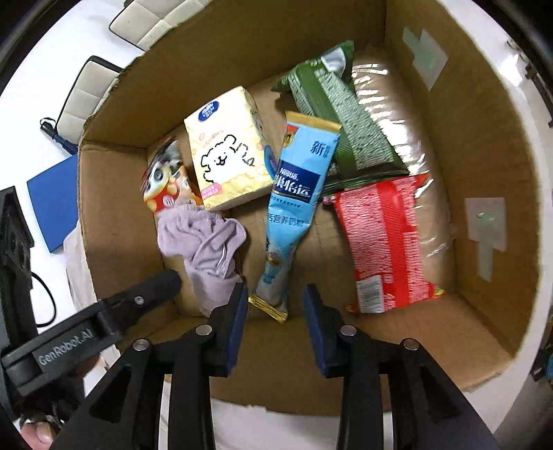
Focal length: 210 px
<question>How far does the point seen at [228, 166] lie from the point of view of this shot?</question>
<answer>About 149 mm</answer>
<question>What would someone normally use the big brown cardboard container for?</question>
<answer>It is normally used for storing or shipping things.</answer>
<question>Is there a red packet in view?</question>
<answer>Yes, there is.</answer>
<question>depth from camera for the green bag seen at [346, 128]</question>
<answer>About 113 mm</answer>
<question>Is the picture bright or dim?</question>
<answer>Bright and well lit</answer>
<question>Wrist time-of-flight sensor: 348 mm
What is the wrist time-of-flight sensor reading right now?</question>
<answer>The wrist time-of-flight sensor reads 348 mm.</answer>
